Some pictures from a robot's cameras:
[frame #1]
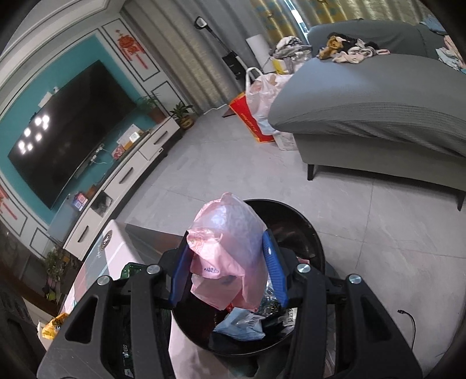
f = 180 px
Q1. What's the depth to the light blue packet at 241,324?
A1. 0.220 m

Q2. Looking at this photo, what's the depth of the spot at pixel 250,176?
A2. 1.022 m

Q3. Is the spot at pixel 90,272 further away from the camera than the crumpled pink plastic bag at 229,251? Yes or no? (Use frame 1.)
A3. Yes

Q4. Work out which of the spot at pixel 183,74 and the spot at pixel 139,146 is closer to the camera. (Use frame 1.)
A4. The spot at pixel 139,146

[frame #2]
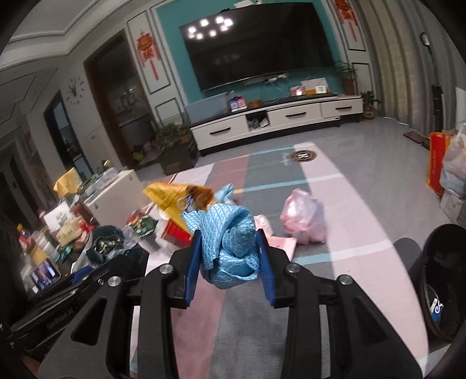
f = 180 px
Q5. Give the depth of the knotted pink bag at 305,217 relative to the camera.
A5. 0.238 m

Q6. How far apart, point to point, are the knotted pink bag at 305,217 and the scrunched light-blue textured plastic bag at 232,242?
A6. 0.169 m

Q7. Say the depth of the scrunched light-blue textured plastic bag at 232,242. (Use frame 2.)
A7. 0.105 m

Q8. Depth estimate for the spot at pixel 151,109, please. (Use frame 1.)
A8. 2.088 m

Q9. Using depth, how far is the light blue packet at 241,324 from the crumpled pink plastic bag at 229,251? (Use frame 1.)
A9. 0.218 m

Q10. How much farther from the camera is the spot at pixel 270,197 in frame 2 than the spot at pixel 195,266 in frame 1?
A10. 0.286 m

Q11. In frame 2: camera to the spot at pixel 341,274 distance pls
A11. 0.191 m

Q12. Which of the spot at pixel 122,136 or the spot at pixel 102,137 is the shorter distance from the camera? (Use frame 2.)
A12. The spot at pixel 102,137

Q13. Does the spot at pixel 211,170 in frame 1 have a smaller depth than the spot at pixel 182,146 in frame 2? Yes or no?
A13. Yes

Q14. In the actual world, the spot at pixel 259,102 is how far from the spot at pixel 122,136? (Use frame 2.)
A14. 2.376 m

